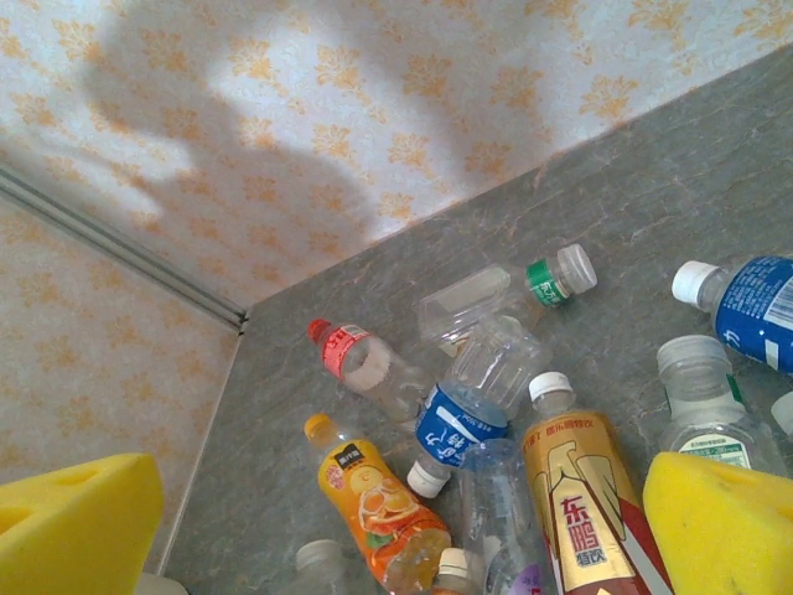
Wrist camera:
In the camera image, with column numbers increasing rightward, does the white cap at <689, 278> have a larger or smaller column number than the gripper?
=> Larger
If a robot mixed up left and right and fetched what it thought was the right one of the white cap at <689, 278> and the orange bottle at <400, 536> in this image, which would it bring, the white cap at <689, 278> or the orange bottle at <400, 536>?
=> The orange bottle
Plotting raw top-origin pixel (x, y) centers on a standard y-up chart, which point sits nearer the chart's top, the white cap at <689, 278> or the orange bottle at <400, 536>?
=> The orange bottle
